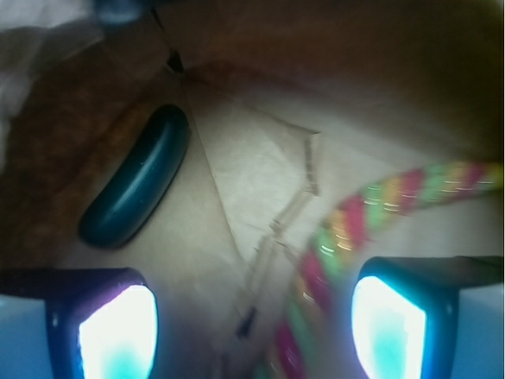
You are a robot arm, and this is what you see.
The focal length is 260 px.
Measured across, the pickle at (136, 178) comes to 2 centimetres.
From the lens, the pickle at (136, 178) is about 12 centimetres away.
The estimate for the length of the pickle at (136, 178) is 8 centimetres.
